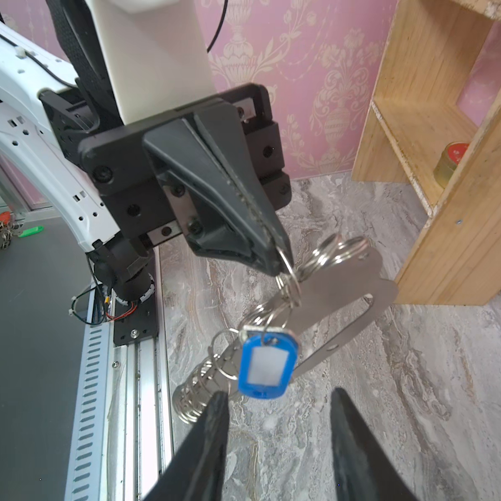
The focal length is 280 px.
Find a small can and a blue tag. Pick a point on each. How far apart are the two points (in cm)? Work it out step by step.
Small can: pixel (440, 171), depth ≈ 44.5 cm
Blue tag: pixel (268, 362), depth ≈ 9.9 cm
Difference in the image plane ≈ 30.0 cm
Depth difference = 44.5 − 9.9 = 34.6 cm
Straight-line distance = √(difference in the image plane² + depth difference²) = √(30.0² + 34.6²) = 45.8 cm
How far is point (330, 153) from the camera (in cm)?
86.5
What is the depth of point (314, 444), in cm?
39.9
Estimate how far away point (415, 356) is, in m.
0.489
